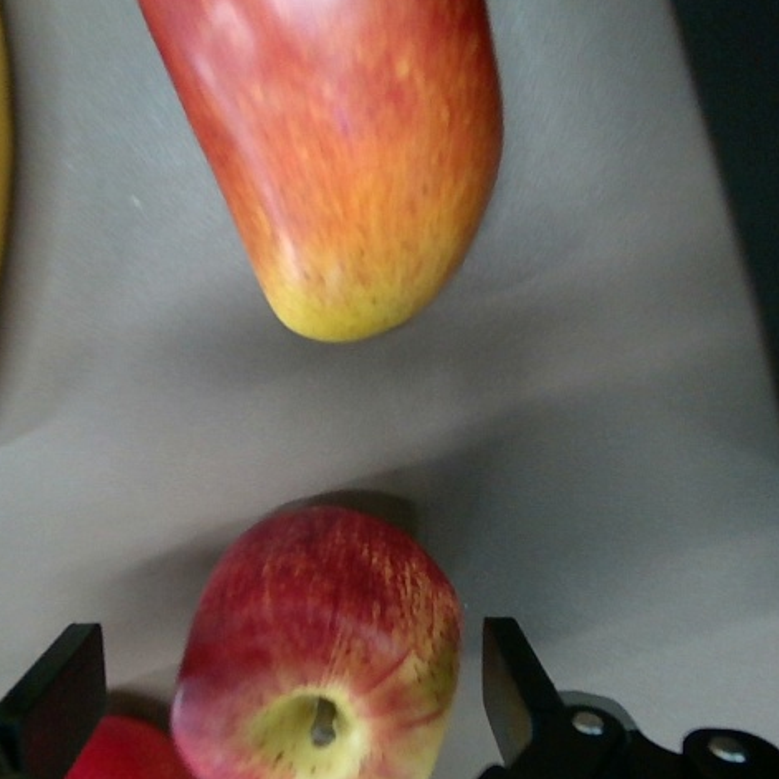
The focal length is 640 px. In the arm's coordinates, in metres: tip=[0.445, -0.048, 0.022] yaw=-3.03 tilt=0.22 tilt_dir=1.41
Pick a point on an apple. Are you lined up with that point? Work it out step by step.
Apple: pixel (318, 652)
Where the gripper would land: (297, 634)
Error right in the picture ≈ 0.008 m
Error up in the picture ≈ 0.016 m, ignoring height (the point only appears below the landing spot because of the viewpoint)
Picture right, in the arm's axes = (cos(yaw), sin(yaw)) = (cos(-3.03), sin(-3.03)) = (-0.994, -0.111)
Picture up, in the arm's axes = (-sin(yaw), cos(yaw)) = (0.111, -0.994)
Move = error right · picture right + error up · picture up = 0.008 · (-0.994, -0.111) + 0.016 · (0.111, -0.994) = (-0.006, -0.017) m
New position = tip + move = (0.445, -0.048) + (-0.006, -0.017) = (0.439, -0.065) m
Distance to move = √((-0.006)² + (-0.017)²) = 0.018 m
Lined up (within 0.02 m)? 0.018 < 0.02, so yes
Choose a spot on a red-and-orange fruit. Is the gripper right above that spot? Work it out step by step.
Red-and-orange fruit: pixel (341, 146)
Where the gripper would land: (297, 634)
Error right in the picture ≈ 0.014 m
Error up in the picture ≈ 0.116 m
Picture right, in the arm's axes = (cos(yaw), sin(yaw)) = (cos(-3.03), sin(-3.03)) = (-0.994, -0.111)
Picture up, in the arm's axes = (-sin(yaw), cos(yaw)) = (0.111, -0.994)
Move = error right · picture right + error up · picture up = 0.014 · (-0.994, -0.111) + 0.116 · (0.111, -0.994) = (-0.001, -0.117) m
New position = tip + move = (0.445, -0.048) + (-0.001, -0.117) = (0.444, -0.165) m
Distance to move = √((-0.001)² + (-0.117)²) = 0.117 m
Lined up (within 0.02 m)? 0.117 ≥ 0.02, so no
